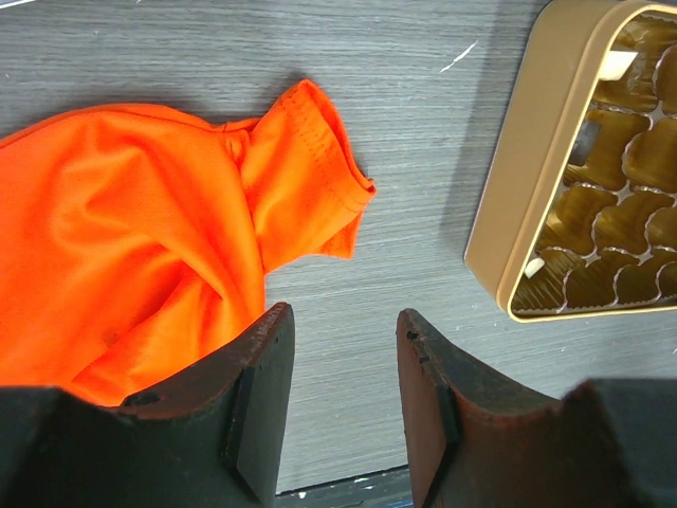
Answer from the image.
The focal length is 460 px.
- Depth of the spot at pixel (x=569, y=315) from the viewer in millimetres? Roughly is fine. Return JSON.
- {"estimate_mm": 293}
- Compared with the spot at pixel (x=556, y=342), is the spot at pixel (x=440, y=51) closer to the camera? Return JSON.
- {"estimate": true}
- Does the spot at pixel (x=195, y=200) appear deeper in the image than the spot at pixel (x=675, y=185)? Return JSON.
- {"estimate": false}
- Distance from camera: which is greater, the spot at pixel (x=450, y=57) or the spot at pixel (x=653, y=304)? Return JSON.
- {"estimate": "spot at pixel (x=653, y=304)"}
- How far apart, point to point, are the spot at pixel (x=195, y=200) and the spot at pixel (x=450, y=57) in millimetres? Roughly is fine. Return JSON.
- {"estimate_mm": 153}
